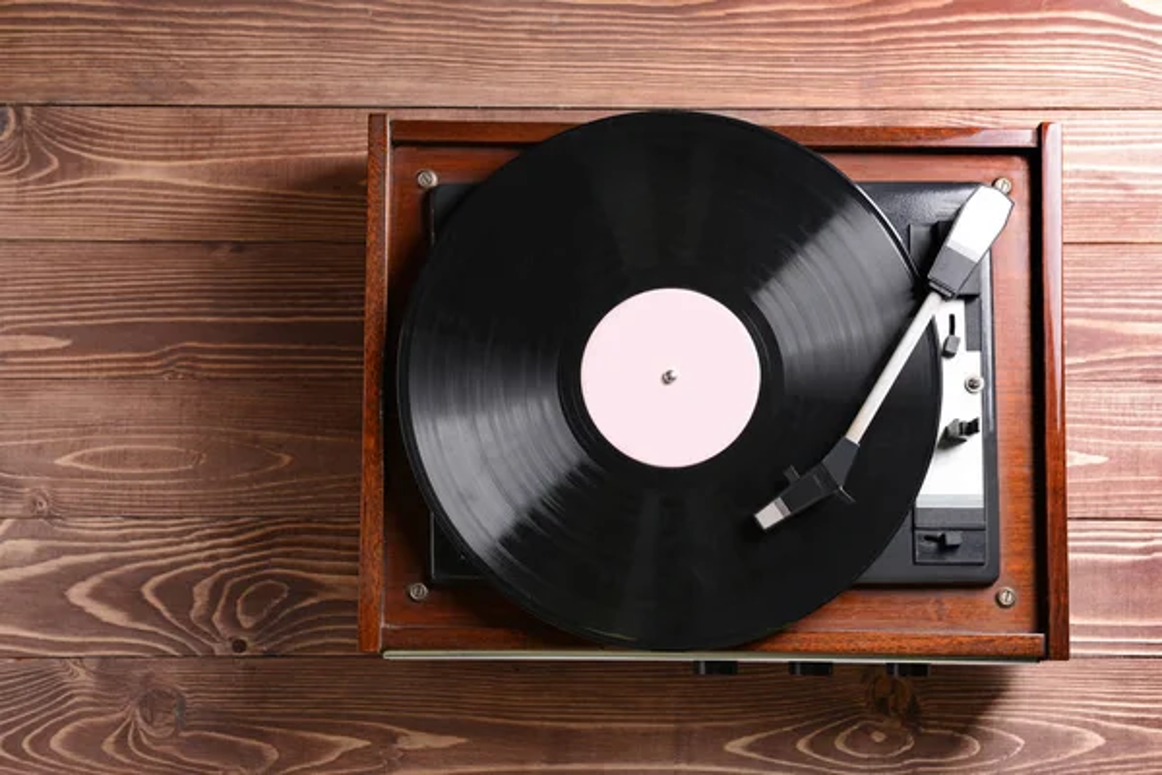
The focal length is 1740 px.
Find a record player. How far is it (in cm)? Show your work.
Location: (713, 392)
Edges: (365, 380), (1062, 403)
Size in pixels = √((1062 - 365)² + (403 - 380)²) = 697 px
True size ≈ 39.3 cm
Distance = focal length · true size / size in pixels = 1740 · 39.3 / 697 = 98.1 cm
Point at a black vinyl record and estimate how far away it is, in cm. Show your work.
Location: (550, 438)
Edges: (651, 648), (674, 113)
Size in pixels = √((674 - 651)² + (648 - 113)²) = 535 px
True size ≈ 30.0 cm
Distance = focal length · true size / size in pixels = 1740 · 30.0 / 535 = 97.6 cm
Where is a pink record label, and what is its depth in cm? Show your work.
Location: (671, 376)
Edges: (587, 343), (752, 411)
Size in pixels = √((752 - 587)² + (411 - 343)²) = 178 px
True size ≈ 10.1 cm
Distance = focal length · true size / size in pixels = 1740 · 10.1 / 178 = 98.7 cm
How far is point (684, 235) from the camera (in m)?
0.980
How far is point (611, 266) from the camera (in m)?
0.981
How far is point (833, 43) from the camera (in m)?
1.158
